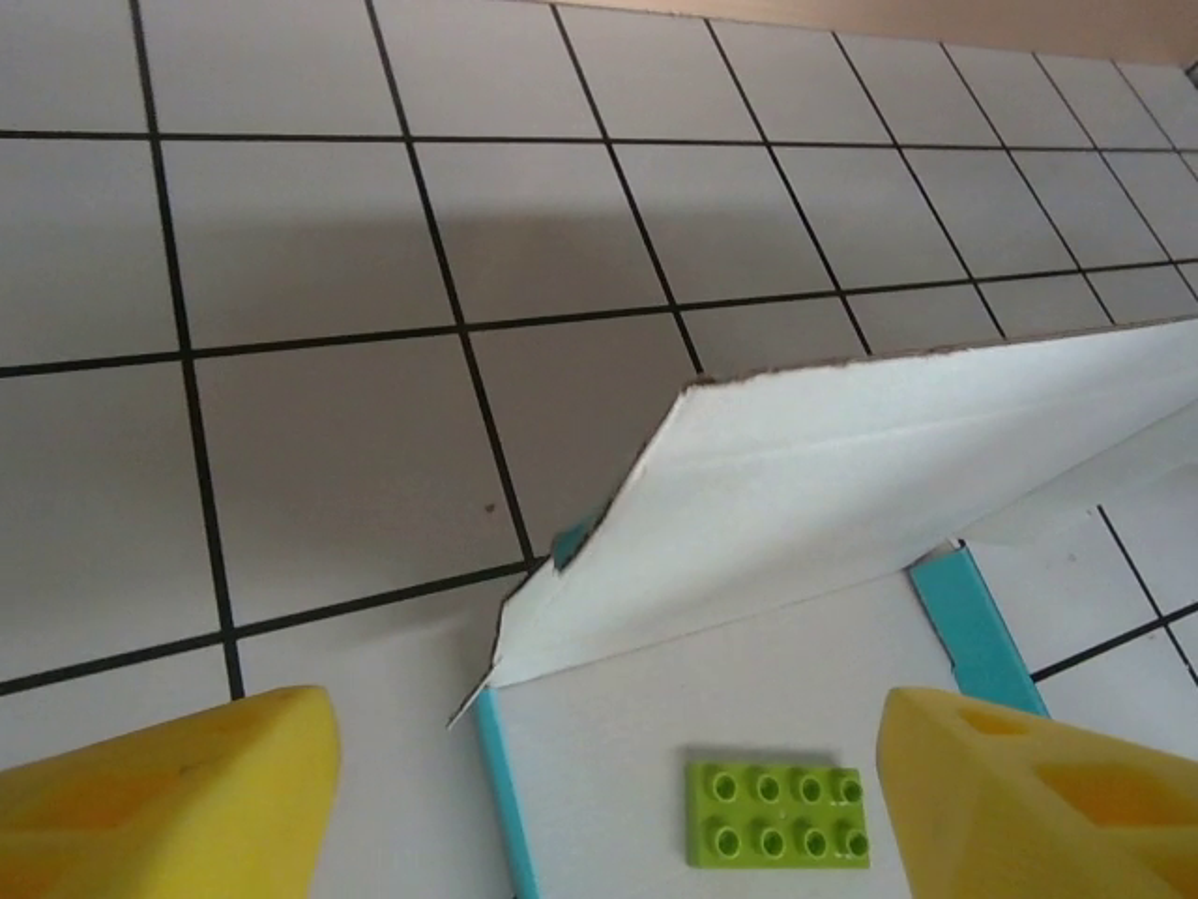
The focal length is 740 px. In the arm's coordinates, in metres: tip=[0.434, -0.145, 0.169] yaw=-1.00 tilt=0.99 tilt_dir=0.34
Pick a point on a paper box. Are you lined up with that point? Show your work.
Paper box: pixel (970, 444)
Going straight down, the gripper lands at: (430, 793)
Error right in the image: about 0.091 m
Error up in the image: about 0.065 m
Image right, in the arm's axes = (cos(yaw), sin(yaw)) = (cos(-1.00), sin(-1.00)) = (0.540, -0.841)
Image up, in the arm's axes = (-sin(yaw), cos(yaw)) = (0.841, 0.540)
Move = error right * image right + error up * image up = 0.091 * (0.540, -0.841) + 0.065 * (0.841, 0.540) = (0.104, -0.041) m
New position = tip + move = (0.434, -0.145) + (0.104, -0.041) = (0.538, -0.186) m
Length of the move = sqrt(0.104^2 + (-0.041)^2) = 0.112 m
Lined up (within 0.02 m)? 0.112 >= 0.02, so no
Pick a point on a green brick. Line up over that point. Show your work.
Green brick: pixel (755, 815)
Going straight down, the gripper lands at: (430, 793)
Error right in the image: about 0.107 m
Error up in the image: about -0.004 m
Image right, in the arm's axes = (cos(yaw), sin(yaw)) = (cos(-1.00), sin(-1.00)) = (0.540, -0.841)
Image up, in the arm's axes = (-sin(yaw), cos(yaw)) = (0.841, 0.540)
Move = error right * image right + error up * image up = 0.107 * (0.540, -0.841) + (-0.004) * (0.841, 0.540) = (0.054, -0.092) m
New position = tip + move = (0.434, -0.145) + (0.054, -0.092) = (0.488, -0.237) m
Length of the move = sqrt(0.054^2 + (-0.092)^2) = 0.107 m
Lined up before moving (within 0.02 m)? 0.107 >= 0.02, so no
